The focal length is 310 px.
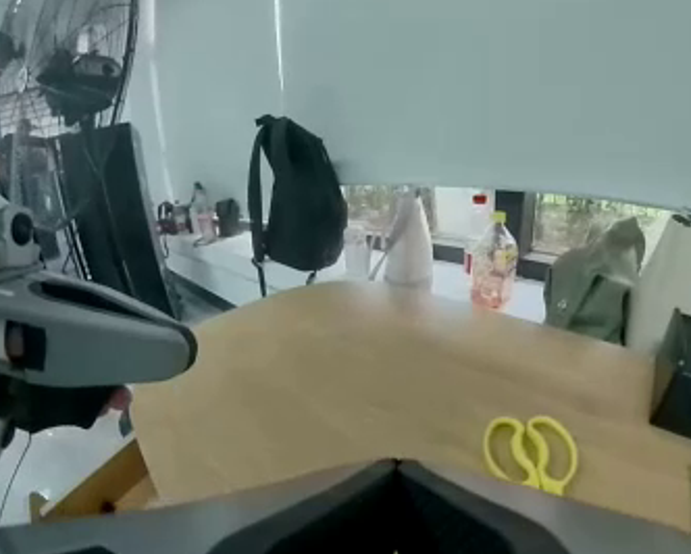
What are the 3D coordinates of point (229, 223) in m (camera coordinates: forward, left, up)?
(1.734, 0.640, 0.295)

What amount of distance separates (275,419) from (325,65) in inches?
42.19

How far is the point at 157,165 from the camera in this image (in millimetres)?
2464

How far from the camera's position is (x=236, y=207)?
1715 millimetres

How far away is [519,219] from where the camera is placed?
703 mm

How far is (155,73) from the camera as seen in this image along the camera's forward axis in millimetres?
2177

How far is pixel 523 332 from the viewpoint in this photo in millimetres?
416

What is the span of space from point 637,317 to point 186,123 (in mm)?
2410

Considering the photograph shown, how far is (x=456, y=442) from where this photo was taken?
0.26 meters

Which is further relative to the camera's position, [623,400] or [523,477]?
[623,400]

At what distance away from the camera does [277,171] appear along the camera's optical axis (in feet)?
2.90

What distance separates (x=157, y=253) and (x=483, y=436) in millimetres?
1822

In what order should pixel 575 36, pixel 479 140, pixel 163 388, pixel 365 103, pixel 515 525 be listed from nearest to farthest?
1. pixel 515 525
2. pixel 163 388
3. pixel 575 36
4. pixel 479 140
5. pixel 365 103

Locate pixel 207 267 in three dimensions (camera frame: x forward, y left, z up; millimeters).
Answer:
(1725, 768, 59)

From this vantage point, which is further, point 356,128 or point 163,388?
point 356,128

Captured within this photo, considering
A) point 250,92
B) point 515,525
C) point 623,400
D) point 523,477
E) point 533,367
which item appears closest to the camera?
point 515,525

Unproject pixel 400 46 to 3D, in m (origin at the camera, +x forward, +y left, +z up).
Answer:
(0.767, -0.130, 0.638)

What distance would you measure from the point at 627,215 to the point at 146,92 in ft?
10.51

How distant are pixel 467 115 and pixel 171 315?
1.74 metres

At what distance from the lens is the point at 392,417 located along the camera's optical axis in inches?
11.91

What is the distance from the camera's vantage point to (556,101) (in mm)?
545

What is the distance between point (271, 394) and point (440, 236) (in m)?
0.83

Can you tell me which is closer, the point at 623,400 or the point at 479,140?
the point at 623,400
